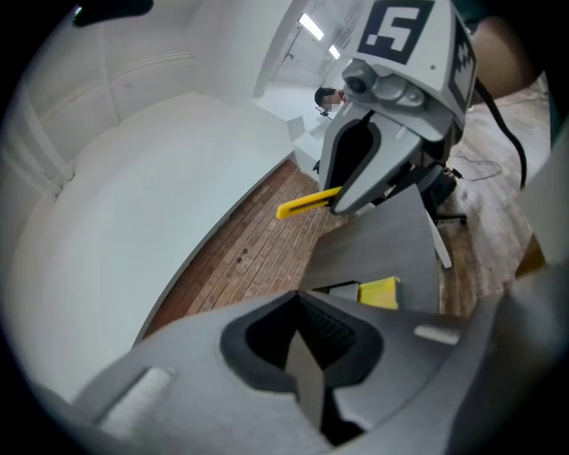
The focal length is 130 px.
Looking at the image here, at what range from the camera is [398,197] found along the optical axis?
1.758 feet

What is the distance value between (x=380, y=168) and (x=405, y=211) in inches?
22.28

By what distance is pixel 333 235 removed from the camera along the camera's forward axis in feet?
3.007

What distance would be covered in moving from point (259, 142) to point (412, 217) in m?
1.216

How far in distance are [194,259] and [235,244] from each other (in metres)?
0.269

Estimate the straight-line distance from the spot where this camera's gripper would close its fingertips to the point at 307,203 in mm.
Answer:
77

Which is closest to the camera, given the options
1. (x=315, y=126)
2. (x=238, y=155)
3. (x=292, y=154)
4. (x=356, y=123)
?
(x=356, y=123)

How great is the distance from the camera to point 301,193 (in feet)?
4.018

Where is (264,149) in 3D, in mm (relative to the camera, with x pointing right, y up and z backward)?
(-207, 661, -1058)

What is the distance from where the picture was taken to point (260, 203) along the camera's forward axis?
101.5 cm

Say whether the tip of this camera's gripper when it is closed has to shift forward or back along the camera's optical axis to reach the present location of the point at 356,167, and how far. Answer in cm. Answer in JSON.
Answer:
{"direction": "forward", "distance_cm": 3.2}

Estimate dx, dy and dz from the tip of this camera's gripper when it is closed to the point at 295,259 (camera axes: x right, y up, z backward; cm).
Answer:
(4.4, -18.8, -85.3)

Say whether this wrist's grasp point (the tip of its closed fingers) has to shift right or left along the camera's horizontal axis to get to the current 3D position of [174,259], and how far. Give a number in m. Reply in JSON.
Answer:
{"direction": "left", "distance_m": 0.581}

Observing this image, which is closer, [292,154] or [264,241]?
[264,241]

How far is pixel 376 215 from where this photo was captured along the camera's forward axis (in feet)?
2.054

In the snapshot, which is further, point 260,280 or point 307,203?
point 260,280

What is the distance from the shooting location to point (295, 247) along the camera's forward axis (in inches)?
39.30

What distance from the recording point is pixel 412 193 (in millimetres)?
465

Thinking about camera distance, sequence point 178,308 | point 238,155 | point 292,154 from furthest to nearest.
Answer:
point 292,154, point 238,155, point 178,308

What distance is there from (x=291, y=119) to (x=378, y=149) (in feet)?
4.458

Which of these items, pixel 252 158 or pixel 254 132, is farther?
pixel 254 132

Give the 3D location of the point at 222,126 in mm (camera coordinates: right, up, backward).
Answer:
(-592, 899, -974)

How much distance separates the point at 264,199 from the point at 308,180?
0.545 meters

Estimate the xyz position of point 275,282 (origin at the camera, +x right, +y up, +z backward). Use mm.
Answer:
(-88, -371, -844)

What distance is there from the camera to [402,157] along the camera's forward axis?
0.225ft

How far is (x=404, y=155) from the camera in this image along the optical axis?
0.067 m

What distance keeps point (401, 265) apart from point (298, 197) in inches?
37.81
